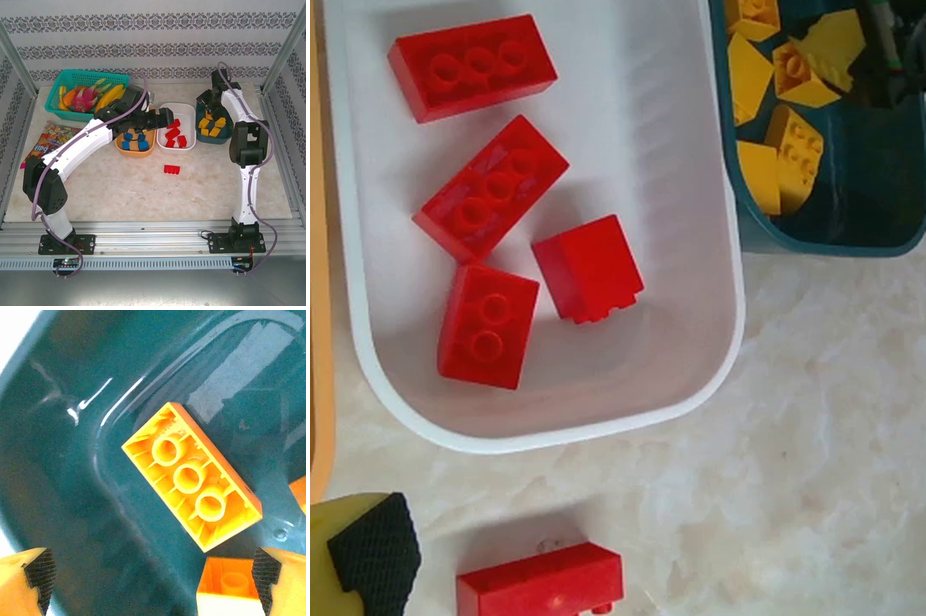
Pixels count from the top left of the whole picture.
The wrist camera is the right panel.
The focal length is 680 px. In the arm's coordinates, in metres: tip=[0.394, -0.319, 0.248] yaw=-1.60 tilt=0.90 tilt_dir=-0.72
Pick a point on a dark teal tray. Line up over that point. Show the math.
Dark teal tray: at (880, 220)
Where the gripper would land: (360, 455)
Gap right in the image ≈ 0.274 m
Gap up in the image ≈ 0.139 m
Image right, in the arm's axes = (cos(yaw), sin(yaw)) = (cos(-1.60), sin(-1.60)) = (-0.029, -1.000)
Image up, in the arm's axes = (-sin(yaw), cos(yaw)) = (1.000, -0.029)
Move = gap right * image right + gap up * image up = 0.274 * (-0.029, -1.000) + 0.139 * (1.000, -0.029) = (0.131, -0.278) m
New position = tip + move = (0.394, -0.319) + (0.131, -0.278) = (0.525, -0.597) m
Distance to move = sqrt(0.131^2 + (-0.278)^2) = 0.307 m
Lined up to begin with (within 0.02 m)? 0.307 >= 0.02, so no
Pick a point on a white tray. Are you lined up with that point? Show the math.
White tray: at (691, 74)
Where the gripper would land: (360, 455)
Gap right in the image ≈ 0.116 m
Gap up in the image ≈ 0.178 m
Image right, in the arm's axes = (cos(yaw), sin(yaw)) = (cos(-1.60), sin(-1.60)) = (-0.029, -1.000)
Image up, in the arm's axes = (-sin(yaw), cos(yaw)) = (1.000, -0.029)
Move = gap right * image right + gap up * image up = 0.116 * (-0.029, -1.000) + 0.178 * (1.000, -0.029) = (0.175, -0.121) m
New position = tip + move = (0.394, -0.319) + (0.175, -0.121) = (0.569, -0.440) m
Distance to move = sqrt(0.175^2 + (-0.121)^2) = 0.213 m
Lined up (within 0.02 m)? 0.213 >= 0.02, so no
